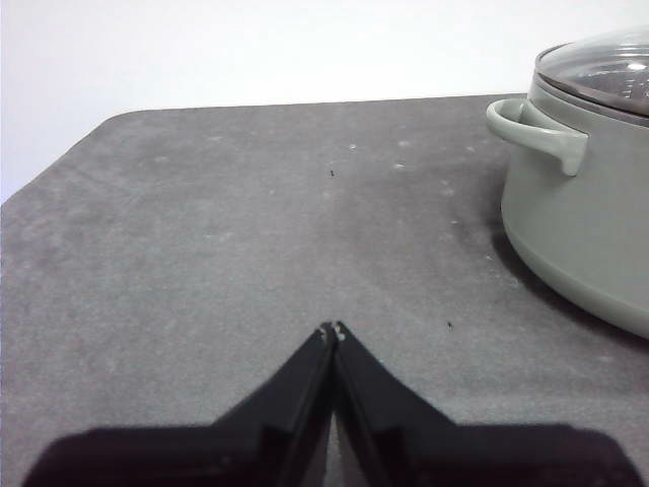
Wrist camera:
Input: What is the range offset of the surface at (259, 152) behind the pot at (584, 204)? Round it.
Output: 32 cm.
Input: In this picture, how far from the camera is the surface at (199, 280)? Round it.
Output: 36 cm.
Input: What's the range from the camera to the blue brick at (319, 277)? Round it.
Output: Not in this picture.
